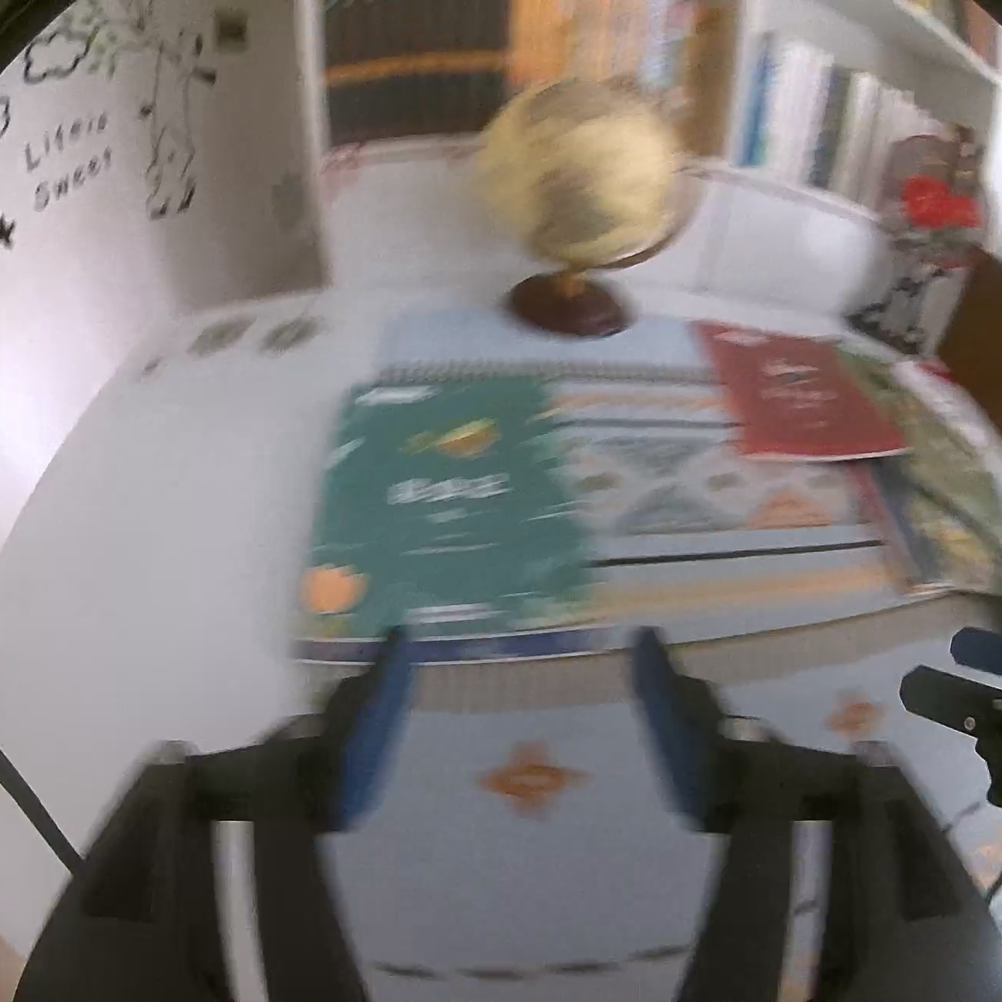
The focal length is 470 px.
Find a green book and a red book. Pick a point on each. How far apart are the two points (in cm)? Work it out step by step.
Green book: pixel (439, 517), depth ≈ 29.6 cm
Red book: pixel (794, 401), depth ≈ 38.7 cm
Difference across the image ≈ 33.1 cm
Depth difference = 38.7 - 29.6 = 9.1 cm
Straight-line distance = sqrt(difference across the image^2 + depth difference^2) = sqrt(33.1^2 + 9.1^2) = 34.3 cm
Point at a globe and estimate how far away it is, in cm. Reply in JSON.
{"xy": [578, 201], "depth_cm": 31.2}
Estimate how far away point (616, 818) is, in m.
0.189
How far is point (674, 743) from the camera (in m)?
0.082
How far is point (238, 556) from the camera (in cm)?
27.5
